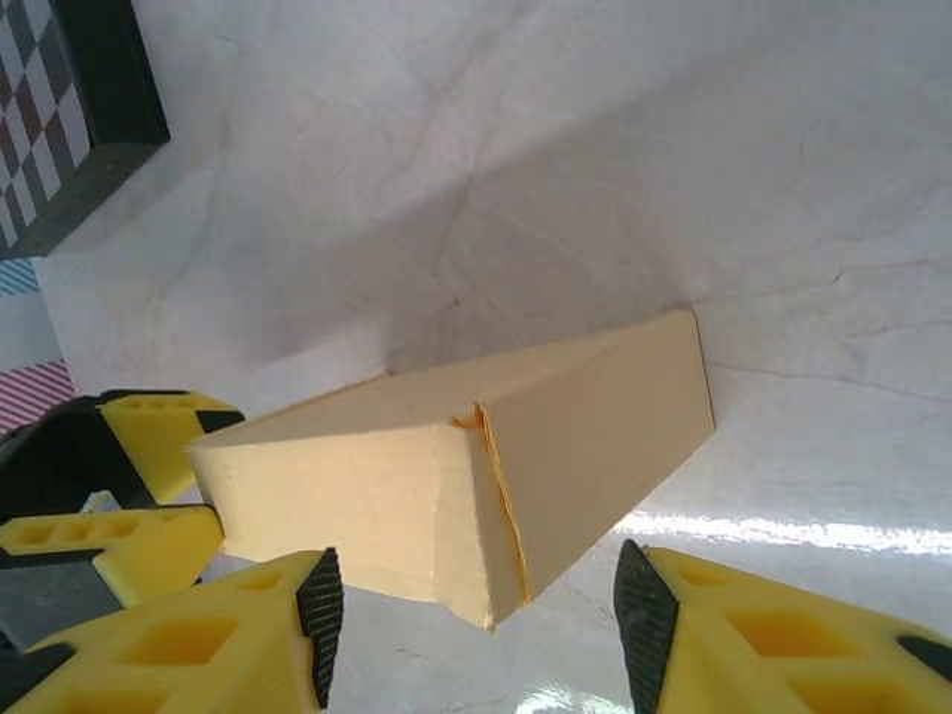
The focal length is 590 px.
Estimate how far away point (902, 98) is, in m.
0.136
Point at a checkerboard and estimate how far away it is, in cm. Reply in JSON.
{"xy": [78, 85], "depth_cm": 34.7}
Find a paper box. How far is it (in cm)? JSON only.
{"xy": [461, 482], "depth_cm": 10.9}
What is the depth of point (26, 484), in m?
0.230
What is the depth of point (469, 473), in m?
0.107
